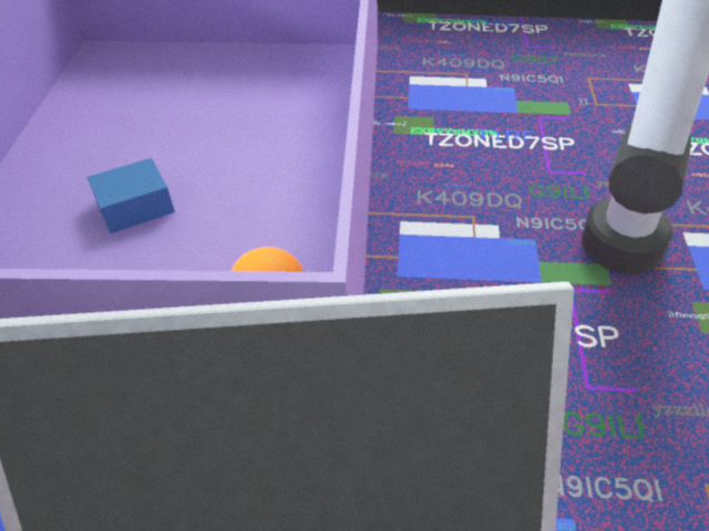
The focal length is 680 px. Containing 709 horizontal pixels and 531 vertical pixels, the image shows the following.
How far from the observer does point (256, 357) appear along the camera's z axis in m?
0.352

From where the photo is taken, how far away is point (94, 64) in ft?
2.910

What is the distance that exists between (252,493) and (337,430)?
6.3 cm

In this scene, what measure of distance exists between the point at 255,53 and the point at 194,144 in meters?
0.206

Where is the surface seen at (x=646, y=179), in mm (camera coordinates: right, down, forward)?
(236, -70, 533)

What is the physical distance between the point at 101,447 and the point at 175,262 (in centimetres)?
28.1

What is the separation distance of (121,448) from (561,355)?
241 mm

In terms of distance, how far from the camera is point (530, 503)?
39.6 centimetres

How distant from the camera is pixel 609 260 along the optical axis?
596 mm

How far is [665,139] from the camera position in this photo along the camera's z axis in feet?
1.686

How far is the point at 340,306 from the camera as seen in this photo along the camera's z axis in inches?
13.51

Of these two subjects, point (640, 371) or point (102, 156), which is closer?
point (640, 371)

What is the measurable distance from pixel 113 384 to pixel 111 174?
1.209ft

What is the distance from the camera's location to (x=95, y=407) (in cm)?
35.9

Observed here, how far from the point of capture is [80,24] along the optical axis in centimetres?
91.7

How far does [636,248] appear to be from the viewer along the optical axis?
0.579 m

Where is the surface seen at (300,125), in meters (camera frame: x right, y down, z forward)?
(-0.061, -0.160, 0.779)

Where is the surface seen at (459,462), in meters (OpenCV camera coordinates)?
(0.060, 0.113, 0.382)

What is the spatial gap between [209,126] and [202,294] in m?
0.437
